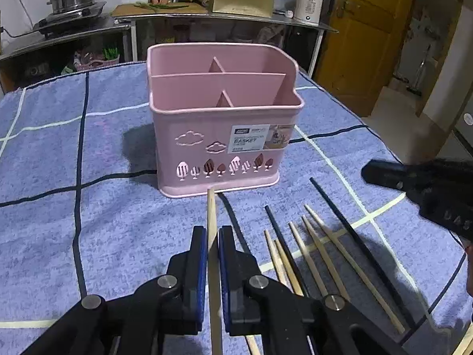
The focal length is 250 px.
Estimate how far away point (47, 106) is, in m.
0.374
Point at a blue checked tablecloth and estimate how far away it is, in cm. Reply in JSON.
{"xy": [29, 210], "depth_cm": 22.8}
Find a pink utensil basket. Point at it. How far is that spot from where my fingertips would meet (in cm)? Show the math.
Where the fingertips would meet: at (213, 233), depth ≈ 13.1 cm
Pink utensil basket: at (223, 126), depth ≈ 21.9 cm
Forward = object depth - fingertip depth = 21.9 - 13.1 = 8.8 cm
Right of the fingertips ≈ 0.9 cm
Down from the fingertips ≈ -7.4 cm
Total distance = √(forward² + right² + down²) = √(8.8² + 0.9² + (-7.4)²) = 11.5 cm
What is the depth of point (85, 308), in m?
0.061
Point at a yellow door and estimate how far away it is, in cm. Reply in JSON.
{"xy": [373, 2], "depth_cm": 107.9}
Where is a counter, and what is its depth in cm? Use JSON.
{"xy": [177, 14], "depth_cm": 91.9}
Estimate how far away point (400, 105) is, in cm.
231.5
